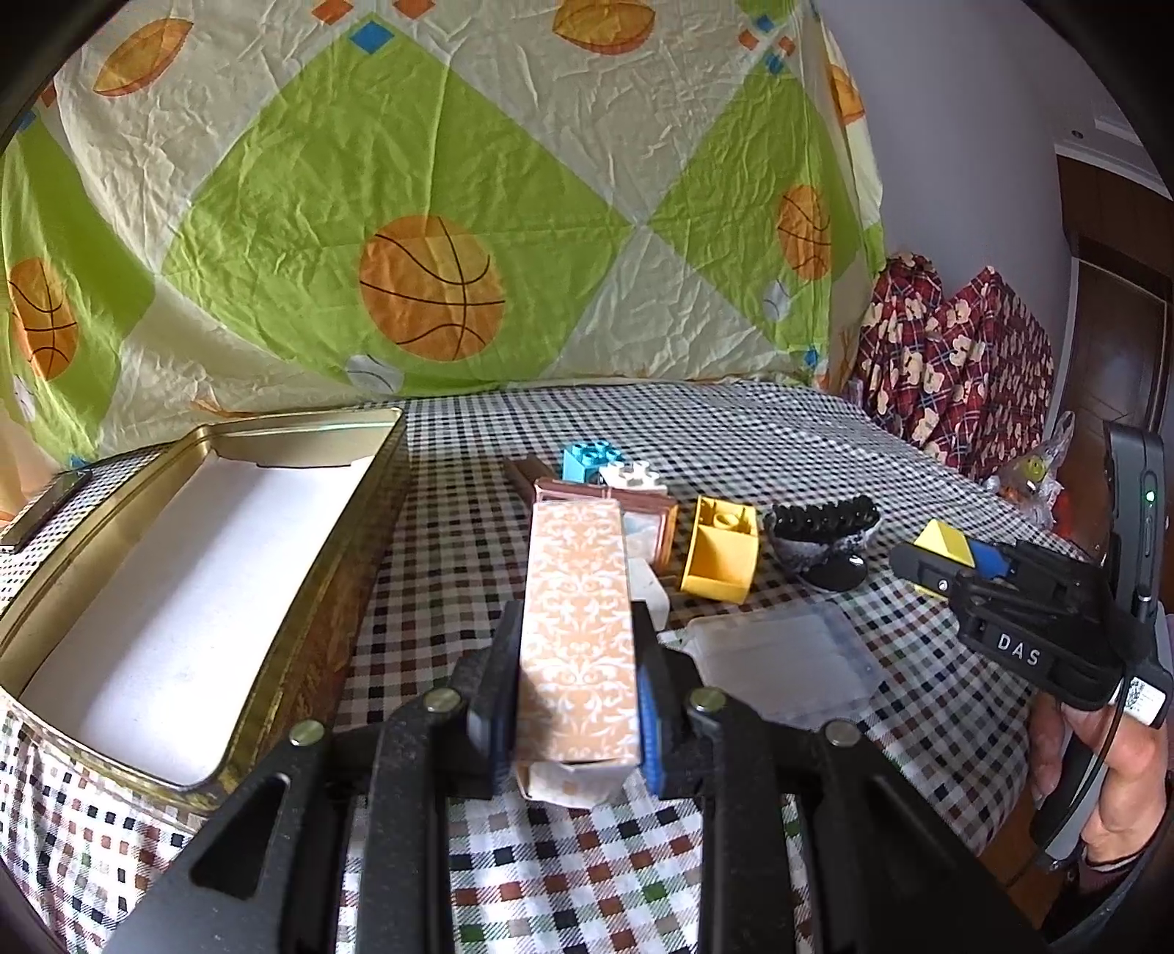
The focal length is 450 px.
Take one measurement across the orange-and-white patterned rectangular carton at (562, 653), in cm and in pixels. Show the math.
Physical size ≈ 2.5 cm
Edges: (520, 653), (634, 653)
Apparent size = 634 − 520 = 114 px
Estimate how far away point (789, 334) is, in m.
0.61
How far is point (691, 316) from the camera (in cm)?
53.9
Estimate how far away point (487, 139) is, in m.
0.34
